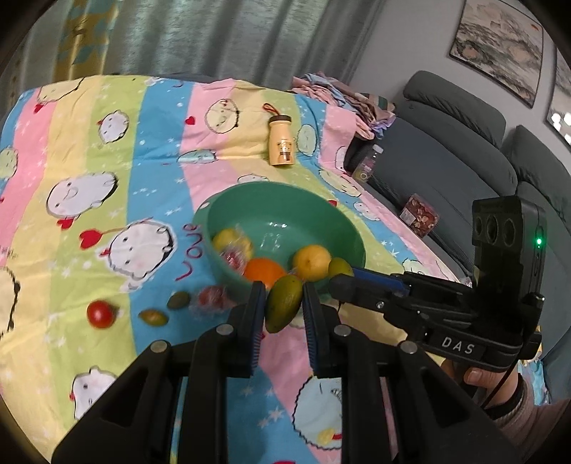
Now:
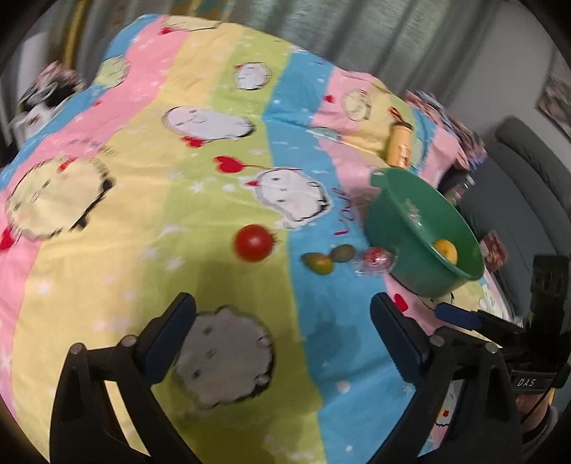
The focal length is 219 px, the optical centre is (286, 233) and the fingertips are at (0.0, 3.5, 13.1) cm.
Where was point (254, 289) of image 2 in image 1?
[107, 352]
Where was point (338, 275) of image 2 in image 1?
[174, 324]
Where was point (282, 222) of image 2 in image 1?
[126, 284]
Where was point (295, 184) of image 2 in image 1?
[143, 238]
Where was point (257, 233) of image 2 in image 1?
[98, 308]
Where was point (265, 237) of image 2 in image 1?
[104, 309]
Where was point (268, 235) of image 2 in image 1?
[107, 306]
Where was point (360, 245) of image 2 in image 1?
[203, 284]
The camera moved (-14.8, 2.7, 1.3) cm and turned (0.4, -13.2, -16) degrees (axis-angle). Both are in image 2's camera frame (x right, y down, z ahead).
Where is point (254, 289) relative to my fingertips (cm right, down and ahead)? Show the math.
In image 1: (107, 352)
Lens distortion: too large to triangulate
Estimated depth ≈ 17.1 cm
Right of the camera ≈ -2.6 cm
Down from the camera ≈ 4.5 cm
From the fingertips = (right, down, depth) - fingertips = (-2.6, 4.5, 17.1) - (0.0, 3.5, 13.1) = (-2.6, 1.0, 4.0) cm
Between the fingers? no
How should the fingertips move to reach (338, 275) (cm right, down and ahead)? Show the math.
In image 1: (174, 324)
Lens distortion: too large to triangulate
Estimated depth ≈ 21.3 cm
Right of the camera ≈ 5.2 cm
Down from the camera ≈ 4.3 cm
From the fingertips = (right, down, depth) - fingertips = (5.2, 4.3, 21.3) - (0.0, 3.5, 13.1) = (5.2, 0.8, 8.2) cm
Between the fingers? no
